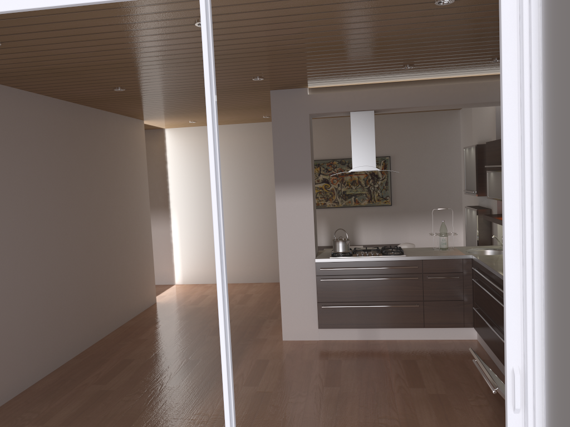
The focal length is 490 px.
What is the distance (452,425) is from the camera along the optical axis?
3454 mm

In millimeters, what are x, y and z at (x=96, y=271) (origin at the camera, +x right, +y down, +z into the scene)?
(-2184, 666, 5705)

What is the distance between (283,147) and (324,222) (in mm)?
3144

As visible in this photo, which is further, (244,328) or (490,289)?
(244,328)

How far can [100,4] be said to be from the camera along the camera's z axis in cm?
249

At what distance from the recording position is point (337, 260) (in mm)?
5174

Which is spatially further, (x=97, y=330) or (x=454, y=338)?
(x=97, y=330)

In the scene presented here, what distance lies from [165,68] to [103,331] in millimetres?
3389

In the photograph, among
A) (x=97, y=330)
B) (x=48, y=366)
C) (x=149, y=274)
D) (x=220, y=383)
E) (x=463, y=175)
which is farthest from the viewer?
(x=463, y=175)

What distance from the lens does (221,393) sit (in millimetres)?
4146

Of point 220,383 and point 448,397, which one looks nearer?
point 448,397

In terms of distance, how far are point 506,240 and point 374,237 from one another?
20.9ft

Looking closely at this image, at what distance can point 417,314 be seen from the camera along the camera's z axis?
16.8 ft

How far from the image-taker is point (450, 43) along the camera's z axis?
3.59 metres

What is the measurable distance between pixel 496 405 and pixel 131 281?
4.67 meters

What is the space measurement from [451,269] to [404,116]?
11.7 ft

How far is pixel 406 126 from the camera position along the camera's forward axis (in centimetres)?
789

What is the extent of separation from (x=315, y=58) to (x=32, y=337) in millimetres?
3546

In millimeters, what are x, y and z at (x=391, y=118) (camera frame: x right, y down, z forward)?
(1700, -1521, 7912)

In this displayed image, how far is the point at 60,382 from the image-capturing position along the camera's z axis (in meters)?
4.54

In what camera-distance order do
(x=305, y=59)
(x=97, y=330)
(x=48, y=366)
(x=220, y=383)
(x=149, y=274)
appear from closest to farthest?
(x=305, y=59), (x=220, y=383), (x=48, y=366), (x=97, y=330), (x=149, y=274)

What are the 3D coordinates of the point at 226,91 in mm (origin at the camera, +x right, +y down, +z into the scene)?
(-605, -1270, 5131)

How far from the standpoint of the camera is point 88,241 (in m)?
5.57
